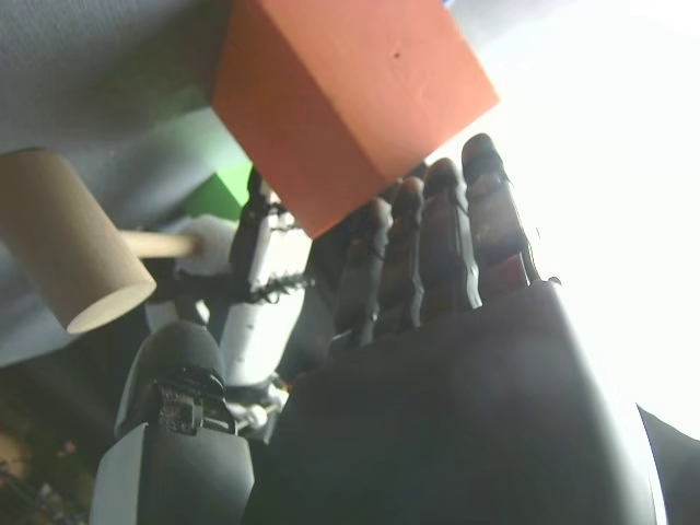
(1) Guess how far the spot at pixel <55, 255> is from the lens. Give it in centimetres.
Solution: Roughly 14.1 cm.
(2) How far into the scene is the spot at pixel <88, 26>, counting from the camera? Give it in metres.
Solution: Roughly 0.114 m.
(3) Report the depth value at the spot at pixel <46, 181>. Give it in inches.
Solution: Roughly 5.7 in.
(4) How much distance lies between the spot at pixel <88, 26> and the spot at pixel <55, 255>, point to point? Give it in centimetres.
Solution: Roughly 8.4 cm.
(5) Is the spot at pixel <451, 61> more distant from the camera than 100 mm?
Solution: Yes.
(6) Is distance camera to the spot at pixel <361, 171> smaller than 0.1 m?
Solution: No.
